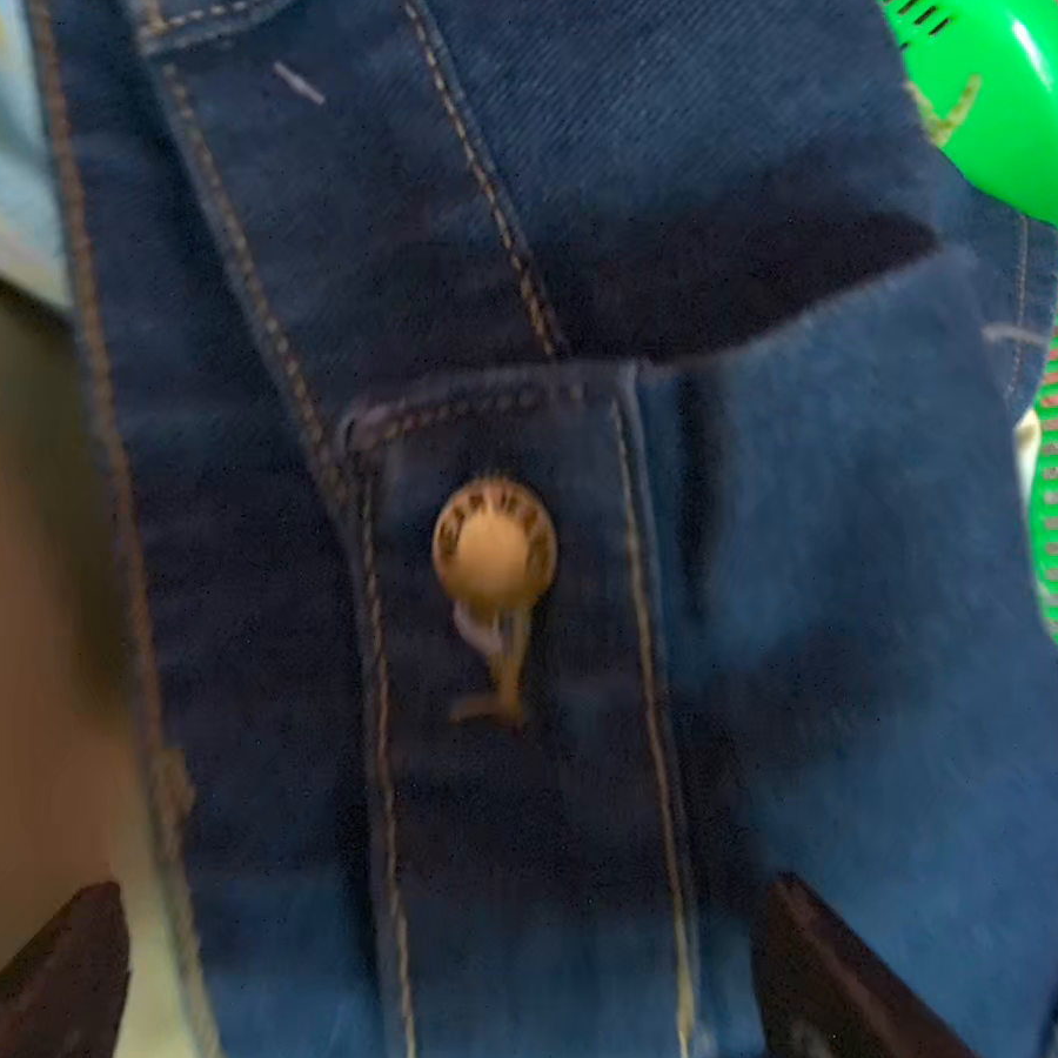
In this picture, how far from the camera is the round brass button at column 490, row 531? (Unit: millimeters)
Roughly 104 mm from the viewpoint.

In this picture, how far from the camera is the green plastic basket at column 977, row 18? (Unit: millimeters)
Roughly 246 mm from the viewpoint.

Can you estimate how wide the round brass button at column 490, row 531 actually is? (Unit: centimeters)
Somewhere near 1.6 cm.

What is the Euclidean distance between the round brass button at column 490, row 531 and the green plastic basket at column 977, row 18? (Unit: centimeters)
The distance is about 25.5 cm.

